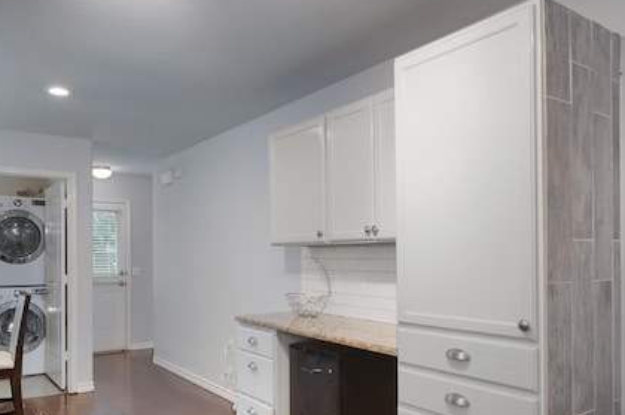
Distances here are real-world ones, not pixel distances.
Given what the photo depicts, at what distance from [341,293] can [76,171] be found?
9.76 ft

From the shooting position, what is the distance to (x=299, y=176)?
3263mm

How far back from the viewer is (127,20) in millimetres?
2499

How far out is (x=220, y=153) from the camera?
15.8 feet

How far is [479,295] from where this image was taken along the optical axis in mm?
1926

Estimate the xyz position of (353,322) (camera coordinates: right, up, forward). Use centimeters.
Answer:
(25, -70, 315)

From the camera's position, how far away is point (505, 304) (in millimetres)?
1842

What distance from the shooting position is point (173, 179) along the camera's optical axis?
18.5 ft

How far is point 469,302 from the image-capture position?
196 cm

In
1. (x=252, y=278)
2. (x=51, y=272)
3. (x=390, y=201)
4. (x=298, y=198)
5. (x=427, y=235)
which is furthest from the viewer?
(x=51, y=272)

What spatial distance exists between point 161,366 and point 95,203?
2440mm

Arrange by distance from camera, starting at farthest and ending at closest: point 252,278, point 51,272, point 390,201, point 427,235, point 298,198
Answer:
point 51,272 > point 252,278 > point 298,198 > point 390,201 > point 427,235

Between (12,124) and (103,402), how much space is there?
99.7 inches

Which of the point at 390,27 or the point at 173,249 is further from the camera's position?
the point at 173,249

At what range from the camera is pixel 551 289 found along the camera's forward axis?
69.0 inches

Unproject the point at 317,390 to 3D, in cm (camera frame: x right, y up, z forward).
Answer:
(3, -97, 269)

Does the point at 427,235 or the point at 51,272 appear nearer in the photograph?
the point at 427,235

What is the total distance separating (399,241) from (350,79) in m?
1.53

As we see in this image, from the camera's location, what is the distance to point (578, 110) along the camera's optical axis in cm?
193

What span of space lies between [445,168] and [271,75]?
63.9 inches

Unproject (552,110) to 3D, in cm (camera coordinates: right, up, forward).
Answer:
(79, 31, 181)

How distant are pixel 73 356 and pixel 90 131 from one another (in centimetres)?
209

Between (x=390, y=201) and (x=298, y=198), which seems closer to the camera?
(x=390, y=201)
